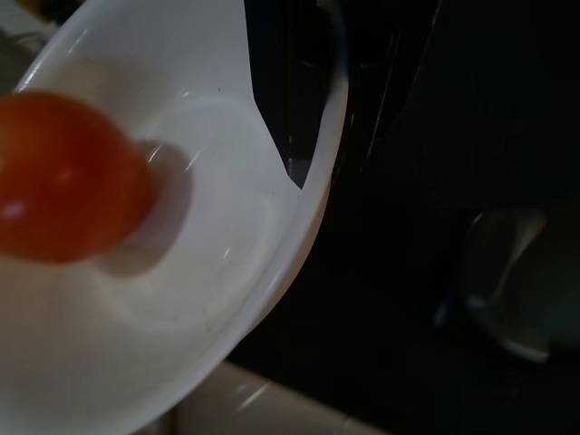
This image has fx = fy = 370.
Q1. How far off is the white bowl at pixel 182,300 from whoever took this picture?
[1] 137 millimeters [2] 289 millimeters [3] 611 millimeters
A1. [1]

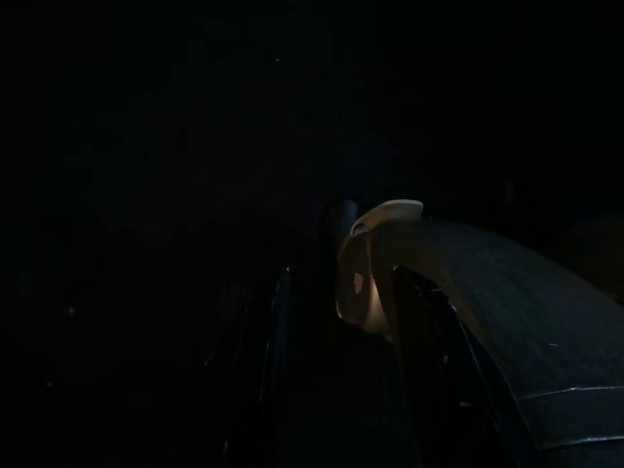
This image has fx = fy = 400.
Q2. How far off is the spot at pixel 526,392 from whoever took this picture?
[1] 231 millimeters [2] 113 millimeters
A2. [2]

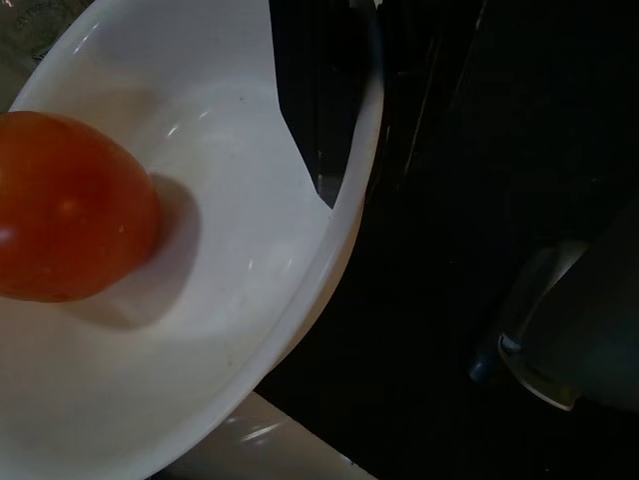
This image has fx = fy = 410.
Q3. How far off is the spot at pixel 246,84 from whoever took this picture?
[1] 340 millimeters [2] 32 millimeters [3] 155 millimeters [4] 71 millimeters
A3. [3]

